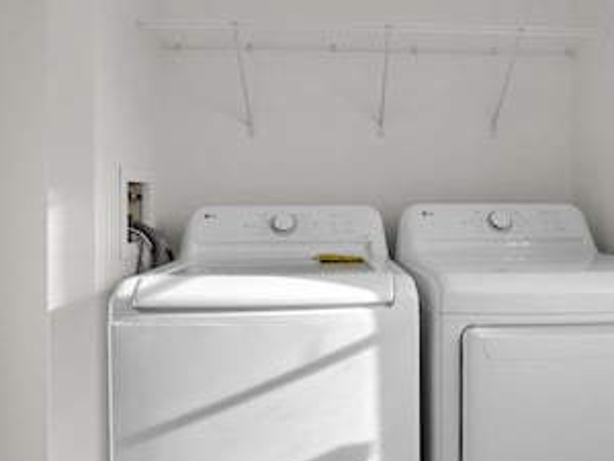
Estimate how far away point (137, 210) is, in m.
1.777
